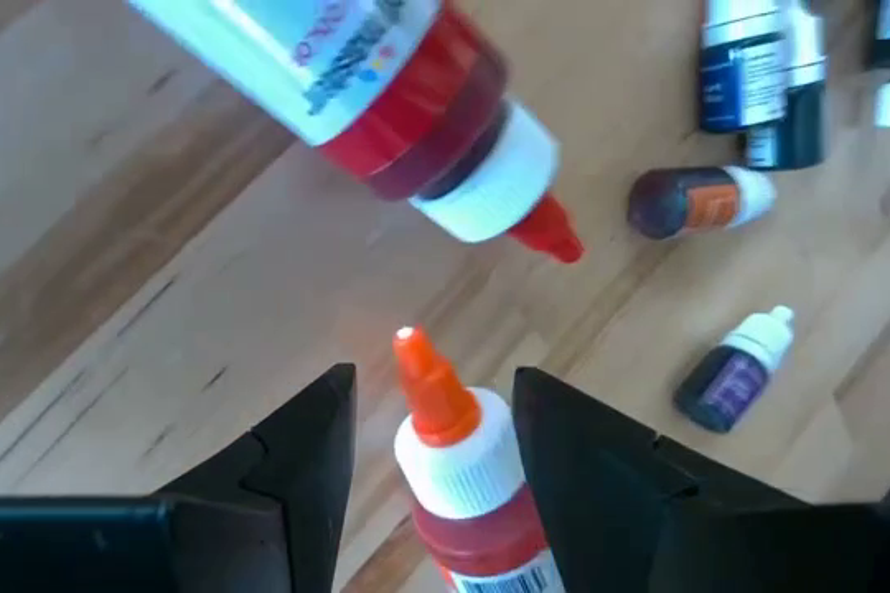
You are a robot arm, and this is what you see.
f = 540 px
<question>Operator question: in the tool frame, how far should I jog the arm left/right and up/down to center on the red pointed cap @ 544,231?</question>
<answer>Right by 2.1 centimeters, then up by 3.1 centimeters</answer>
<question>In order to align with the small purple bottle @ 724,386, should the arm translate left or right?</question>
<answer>Right</answer>
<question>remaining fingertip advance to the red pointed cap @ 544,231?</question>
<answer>Around 1.5 centimeters</answer>
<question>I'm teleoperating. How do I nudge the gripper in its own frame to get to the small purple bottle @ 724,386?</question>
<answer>Right by 9.1 centimeters, then down by 2.6 centimeters, then forward by 4.9 centimeters</answer>
